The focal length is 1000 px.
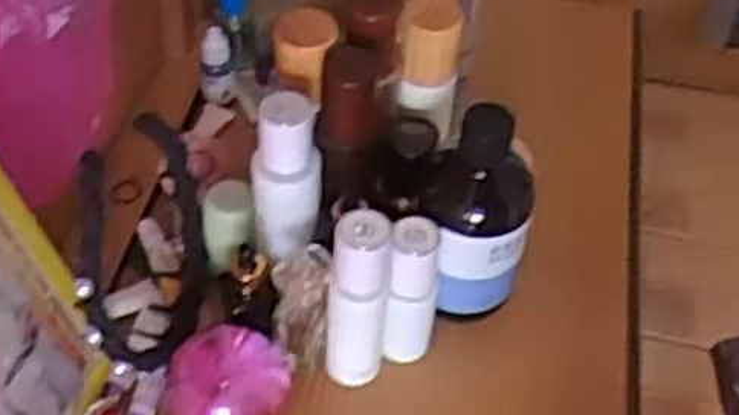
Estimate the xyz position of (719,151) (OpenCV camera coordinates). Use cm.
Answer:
(55.6, -9.0, 161.6)

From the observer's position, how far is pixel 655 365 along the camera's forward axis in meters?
1.41

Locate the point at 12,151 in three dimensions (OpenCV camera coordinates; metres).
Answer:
(-0.213, -0.033, 0.589)

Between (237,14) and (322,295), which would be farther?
(237,14)

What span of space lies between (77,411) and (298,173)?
19.9 centimetres

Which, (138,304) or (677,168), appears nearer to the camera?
(138,304)

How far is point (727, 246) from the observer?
155.1 centimetres

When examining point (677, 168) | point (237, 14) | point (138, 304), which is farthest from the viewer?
point (677, 168)

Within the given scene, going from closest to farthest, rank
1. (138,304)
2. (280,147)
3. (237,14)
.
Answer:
1. (280,147)
2. (138,304)
3. (237,14)

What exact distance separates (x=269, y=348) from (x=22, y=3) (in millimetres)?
251

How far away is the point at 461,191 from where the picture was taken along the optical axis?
61.2 centimetres

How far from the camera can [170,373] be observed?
613mm

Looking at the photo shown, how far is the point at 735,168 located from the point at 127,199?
3.821 feet

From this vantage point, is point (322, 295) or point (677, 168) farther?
point (677, 168)

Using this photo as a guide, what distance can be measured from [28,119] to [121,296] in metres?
0.14

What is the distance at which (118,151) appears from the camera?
0.79m

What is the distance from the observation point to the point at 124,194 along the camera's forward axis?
2.345 feet

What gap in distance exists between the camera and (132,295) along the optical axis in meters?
0.67

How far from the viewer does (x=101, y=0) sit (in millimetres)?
534

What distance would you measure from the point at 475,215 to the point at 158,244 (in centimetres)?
22.2

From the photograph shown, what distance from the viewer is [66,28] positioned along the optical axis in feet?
1.78

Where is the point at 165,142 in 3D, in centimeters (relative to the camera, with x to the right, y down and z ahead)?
(-12.5, -4.0, 60.6)

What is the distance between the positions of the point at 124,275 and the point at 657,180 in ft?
3.63
